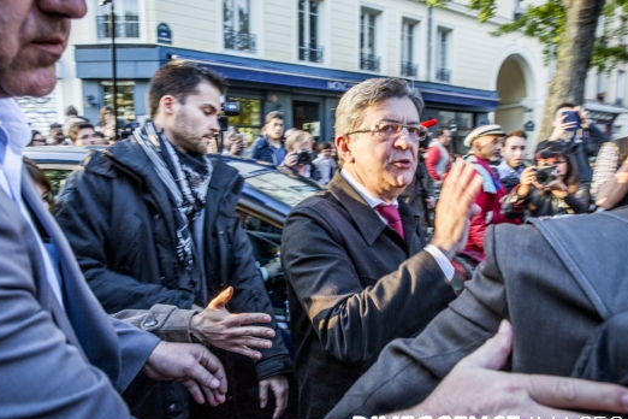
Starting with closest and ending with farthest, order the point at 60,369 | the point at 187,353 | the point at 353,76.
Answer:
the point at 60,369
the point at 187,353
the point at 353,76

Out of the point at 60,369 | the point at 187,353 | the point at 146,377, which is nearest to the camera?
the point at 60,369

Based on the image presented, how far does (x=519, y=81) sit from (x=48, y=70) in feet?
86.2

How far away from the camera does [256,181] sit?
324 cm

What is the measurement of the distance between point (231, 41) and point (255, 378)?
13.1m

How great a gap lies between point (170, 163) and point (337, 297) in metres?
1.20

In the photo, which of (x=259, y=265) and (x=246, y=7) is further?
(x=246, y=7)

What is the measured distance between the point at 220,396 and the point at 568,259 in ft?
4.20

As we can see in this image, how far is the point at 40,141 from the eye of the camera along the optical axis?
761 cm

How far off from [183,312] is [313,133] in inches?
582

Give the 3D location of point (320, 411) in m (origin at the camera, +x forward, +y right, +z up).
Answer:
(1.84, 0.02, -0.70)

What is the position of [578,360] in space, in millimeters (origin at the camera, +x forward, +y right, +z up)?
(823, 405, -232)

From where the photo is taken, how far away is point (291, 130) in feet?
24.7

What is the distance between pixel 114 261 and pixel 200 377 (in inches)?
35.5

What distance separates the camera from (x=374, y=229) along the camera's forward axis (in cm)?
188

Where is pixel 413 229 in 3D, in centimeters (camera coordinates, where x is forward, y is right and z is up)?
(213, 40, -8)

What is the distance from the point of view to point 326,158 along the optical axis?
8032 millimetres

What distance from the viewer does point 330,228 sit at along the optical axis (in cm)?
181

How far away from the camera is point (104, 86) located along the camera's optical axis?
42.9 ft

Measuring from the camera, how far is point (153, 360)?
59.9 inches

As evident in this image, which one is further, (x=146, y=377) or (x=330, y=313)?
(x=146, y=377)

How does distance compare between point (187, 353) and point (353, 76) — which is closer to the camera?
point (187, 353)

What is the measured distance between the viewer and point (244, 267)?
2.55m
